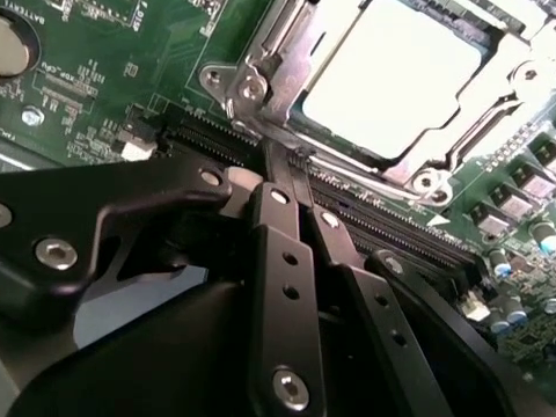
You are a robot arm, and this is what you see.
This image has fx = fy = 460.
Let me know the depth of the point at x=173, y=224. Use centimetres. A rough figure will do. Just the number.
Answer:
10
Along the viewing direction, how far away is the point at x=7, y=214, in centimetres? A rough figure will do. Just the number.
Answer:
7
What's the depth of the point at x=57, y=195 in this frame, in centimetres? A rough figure will do. Just the number.
Answer:
8
is the point at x=103, y=153 more distant from the lens than the point at x=535, y=372
Answer:
no
Given 36 cm, is the point at x=33, y=81 nearer the camera than that?
Answer:
yes
How far is the point at x=178, y=224 from me, looking through this camera, in centimetres? A rough figure will do. Just the number.
Answer:
10
Find the real distance, not the image one, between the point at x=7, y=214 and the point at x=57, y=195. Use centimetres. A rough figure will do. Just the number.
Answer:
1
